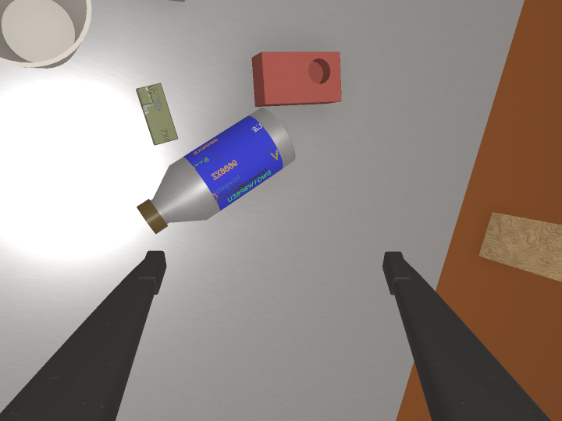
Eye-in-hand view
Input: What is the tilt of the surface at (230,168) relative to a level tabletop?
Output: 6°
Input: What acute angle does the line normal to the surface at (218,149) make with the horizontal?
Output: 44°
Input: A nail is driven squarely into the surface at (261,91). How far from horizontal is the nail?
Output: 1°
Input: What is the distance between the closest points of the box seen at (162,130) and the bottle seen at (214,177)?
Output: 0.7 in
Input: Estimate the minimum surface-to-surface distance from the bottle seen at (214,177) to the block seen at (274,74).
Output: 0.2 in
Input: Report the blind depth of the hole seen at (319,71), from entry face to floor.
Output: 0.6 in
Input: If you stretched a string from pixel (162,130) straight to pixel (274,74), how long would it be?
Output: 4.6 in
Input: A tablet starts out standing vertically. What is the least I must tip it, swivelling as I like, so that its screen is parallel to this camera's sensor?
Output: 67°
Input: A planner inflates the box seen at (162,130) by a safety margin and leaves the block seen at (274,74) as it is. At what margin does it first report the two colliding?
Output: 3.3 in
